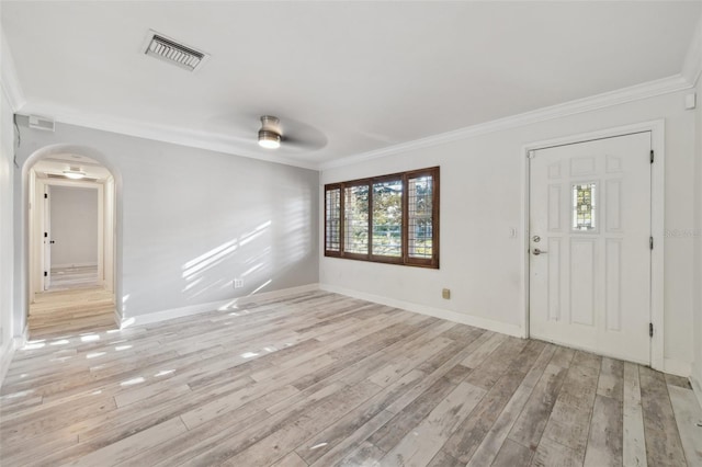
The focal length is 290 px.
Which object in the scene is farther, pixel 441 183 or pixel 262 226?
pixel 262 226

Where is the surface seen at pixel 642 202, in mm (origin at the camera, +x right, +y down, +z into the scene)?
(2685, -288, 2645)

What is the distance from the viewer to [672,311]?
249 cm

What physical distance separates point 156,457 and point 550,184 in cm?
402

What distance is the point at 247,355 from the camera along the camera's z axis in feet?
9.30

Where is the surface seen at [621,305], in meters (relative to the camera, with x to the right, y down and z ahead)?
(2.59, 0.69, 2.75)

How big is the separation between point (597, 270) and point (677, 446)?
1612 millimetres

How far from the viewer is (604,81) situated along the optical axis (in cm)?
254

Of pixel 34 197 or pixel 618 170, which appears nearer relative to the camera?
pixel 618 170

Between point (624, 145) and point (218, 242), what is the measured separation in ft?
16.6

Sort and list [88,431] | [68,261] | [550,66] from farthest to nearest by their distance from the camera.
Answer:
[68,261] > [550,66] > [88,431]

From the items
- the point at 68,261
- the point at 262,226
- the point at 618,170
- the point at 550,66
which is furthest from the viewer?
the point at 68,261

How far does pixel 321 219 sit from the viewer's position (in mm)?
5855

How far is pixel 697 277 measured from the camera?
231 cm

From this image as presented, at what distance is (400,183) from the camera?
179 inches

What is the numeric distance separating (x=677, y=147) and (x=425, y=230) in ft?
8.42

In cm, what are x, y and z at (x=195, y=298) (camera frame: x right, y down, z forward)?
(-228, 96, 422)

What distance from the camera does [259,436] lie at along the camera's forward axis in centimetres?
172

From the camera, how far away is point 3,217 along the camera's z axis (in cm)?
247

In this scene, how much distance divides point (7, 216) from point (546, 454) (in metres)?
4.54

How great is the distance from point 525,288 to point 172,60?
408 centimetres

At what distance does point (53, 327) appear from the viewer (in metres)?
3.62

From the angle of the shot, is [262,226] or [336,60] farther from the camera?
[262,226]
